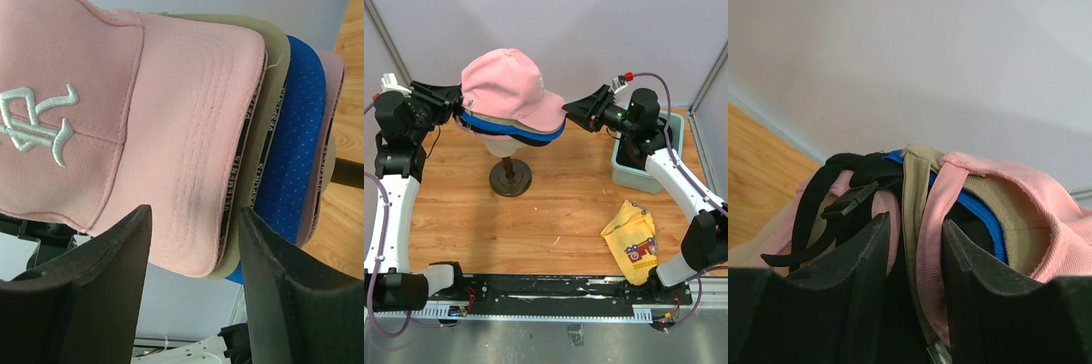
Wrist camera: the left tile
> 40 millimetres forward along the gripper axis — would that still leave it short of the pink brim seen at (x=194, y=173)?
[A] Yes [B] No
B
